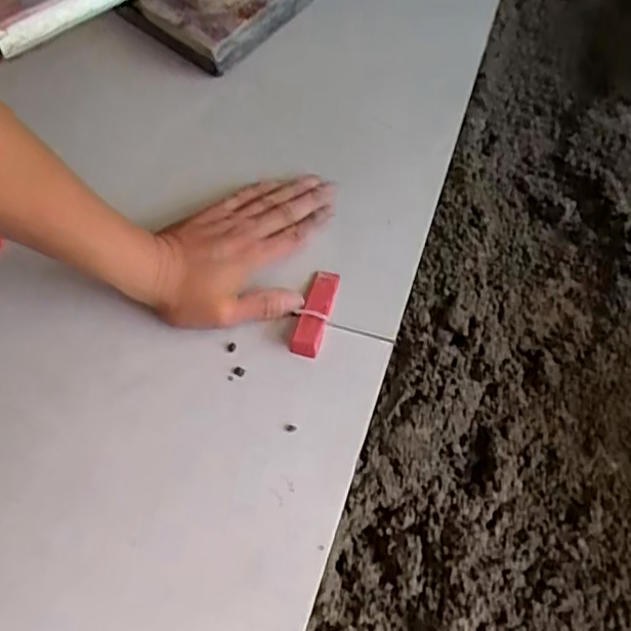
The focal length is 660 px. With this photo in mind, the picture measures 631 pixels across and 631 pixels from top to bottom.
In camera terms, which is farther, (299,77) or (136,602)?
(299,77)

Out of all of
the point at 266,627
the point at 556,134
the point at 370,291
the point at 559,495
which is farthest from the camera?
the point at 556,134

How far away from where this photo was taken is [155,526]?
1.504 ft

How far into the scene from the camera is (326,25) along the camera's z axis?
24.56 inches

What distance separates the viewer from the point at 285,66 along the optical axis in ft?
2.535

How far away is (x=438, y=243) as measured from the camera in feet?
1.778

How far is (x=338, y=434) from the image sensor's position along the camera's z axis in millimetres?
473

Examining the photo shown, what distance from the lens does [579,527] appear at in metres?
0.500

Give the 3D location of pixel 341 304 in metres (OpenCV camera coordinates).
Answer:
(0.024, -0.010, 0.613)

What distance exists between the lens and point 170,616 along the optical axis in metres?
0.427

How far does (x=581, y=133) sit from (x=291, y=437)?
1.526ft

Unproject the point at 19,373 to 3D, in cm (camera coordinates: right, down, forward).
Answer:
(-22.6, 4.4, 50.2)

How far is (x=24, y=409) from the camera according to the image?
494 millimetres

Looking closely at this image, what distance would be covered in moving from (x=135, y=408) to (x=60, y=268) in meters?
0.132

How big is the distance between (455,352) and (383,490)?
4.71 inches

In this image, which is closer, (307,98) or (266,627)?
(266,627)

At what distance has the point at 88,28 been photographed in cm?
63.2

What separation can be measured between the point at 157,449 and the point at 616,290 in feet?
1.388

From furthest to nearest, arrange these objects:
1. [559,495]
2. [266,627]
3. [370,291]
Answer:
[370,291], [559,495], [266,627]

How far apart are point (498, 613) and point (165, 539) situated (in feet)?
0.798

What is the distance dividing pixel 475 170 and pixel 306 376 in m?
0.248

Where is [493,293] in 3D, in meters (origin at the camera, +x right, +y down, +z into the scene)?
(0.160, -0.020, 0.590)

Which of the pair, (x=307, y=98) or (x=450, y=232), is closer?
(x=450, y=232)
